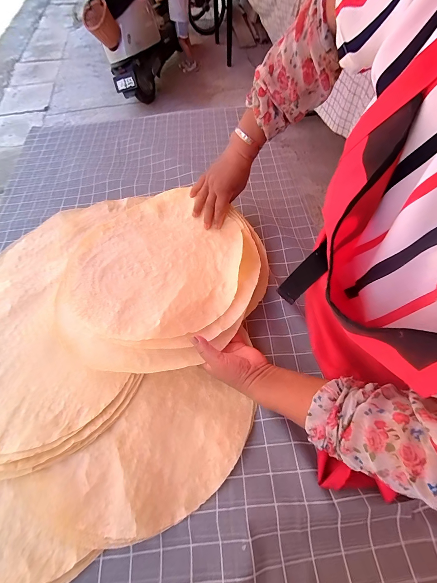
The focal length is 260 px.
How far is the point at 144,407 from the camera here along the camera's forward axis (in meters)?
0.414

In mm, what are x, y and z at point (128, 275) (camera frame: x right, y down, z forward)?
(-175, -31, 502)

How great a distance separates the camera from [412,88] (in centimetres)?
17.4

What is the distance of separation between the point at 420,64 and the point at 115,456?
52.8cm

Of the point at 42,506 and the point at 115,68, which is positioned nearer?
the point at 42,506

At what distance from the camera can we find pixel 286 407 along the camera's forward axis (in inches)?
12.75

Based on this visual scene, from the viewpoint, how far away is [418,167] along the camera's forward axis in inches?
7.14

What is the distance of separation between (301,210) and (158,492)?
62.8cm

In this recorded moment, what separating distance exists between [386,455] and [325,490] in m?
0.149

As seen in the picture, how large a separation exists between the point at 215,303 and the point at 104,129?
769 mm

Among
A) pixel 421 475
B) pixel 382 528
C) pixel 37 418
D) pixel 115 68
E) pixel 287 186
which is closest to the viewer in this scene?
pixel 421 475

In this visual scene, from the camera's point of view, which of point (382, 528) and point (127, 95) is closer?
point (382, 528)

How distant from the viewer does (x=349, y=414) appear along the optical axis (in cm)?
27.4

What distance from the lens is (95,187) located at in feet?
2.309

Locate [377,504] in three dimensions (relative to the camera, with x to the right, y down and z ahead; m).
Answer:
(0.205, 0.274, 0.332)

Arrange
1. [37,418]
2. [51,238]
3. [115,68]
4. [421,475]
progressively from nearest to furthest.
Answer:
[421,475]
[37,418]
[51,238]
[115,68]

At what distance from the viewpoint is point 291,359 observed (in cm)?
46.1

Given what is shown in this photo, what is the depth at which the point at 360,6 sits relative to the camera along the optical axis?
0.246 meters

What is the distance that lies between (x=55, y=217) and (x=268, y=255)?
52.1cm

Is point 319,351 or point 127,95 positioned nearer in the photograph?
point 319,351

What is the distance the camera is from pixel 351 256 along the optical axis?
26.1 centimetres

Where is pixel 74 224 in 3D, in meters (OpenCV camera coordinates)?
(-0.344, -0.159, 0.614)

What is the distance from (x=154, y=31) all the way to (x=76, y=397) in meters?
2.818
